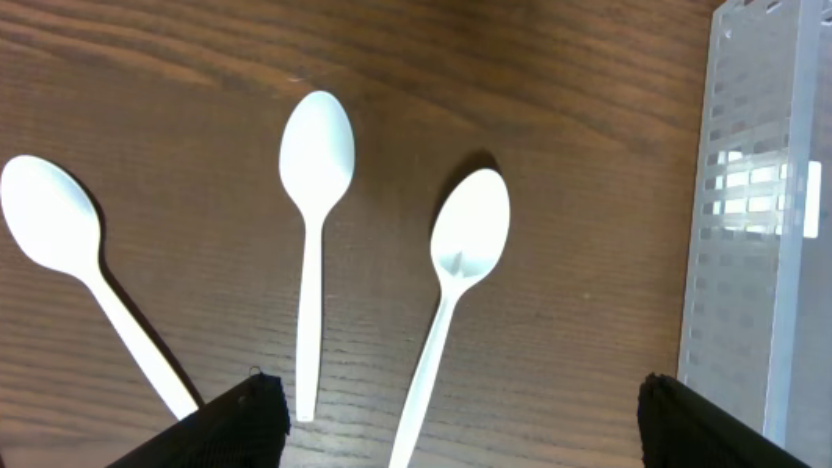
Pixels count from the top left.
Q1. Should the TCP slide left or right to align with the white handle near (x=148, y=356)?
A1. Left

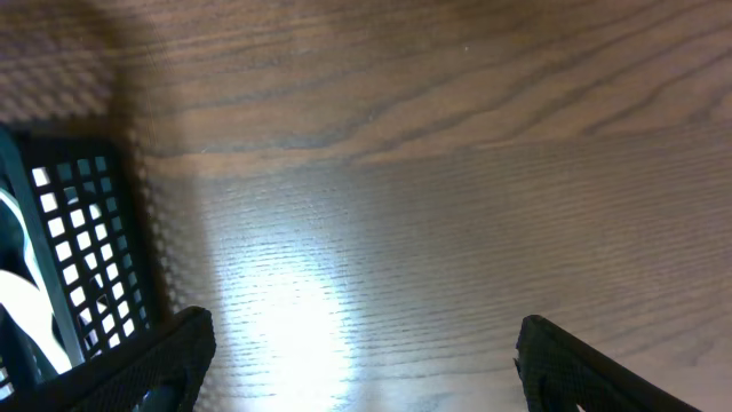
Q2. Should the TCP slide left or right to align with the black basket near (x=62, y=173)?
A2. Left

